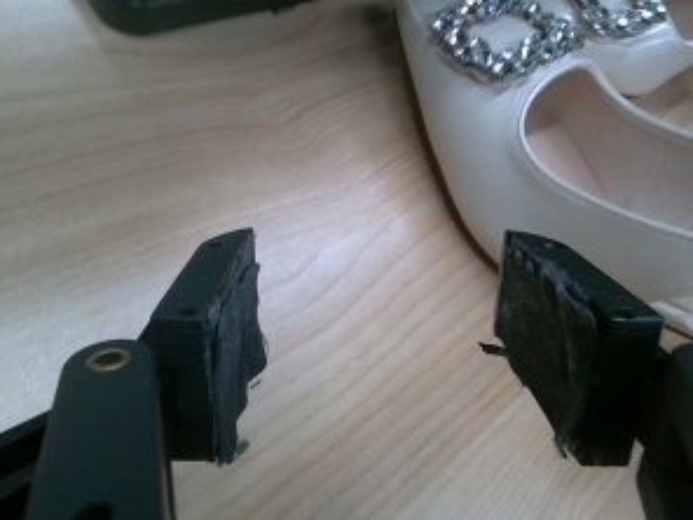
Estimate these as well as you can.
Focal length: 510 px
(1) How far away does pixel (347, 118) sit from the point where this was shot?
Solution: Estimated at 195 millimeters.
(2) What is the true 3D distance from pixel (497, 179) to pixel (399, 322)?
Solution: About 59 millimeters.
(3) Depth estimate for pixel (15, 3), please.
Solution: Depth: 157 millimeters.
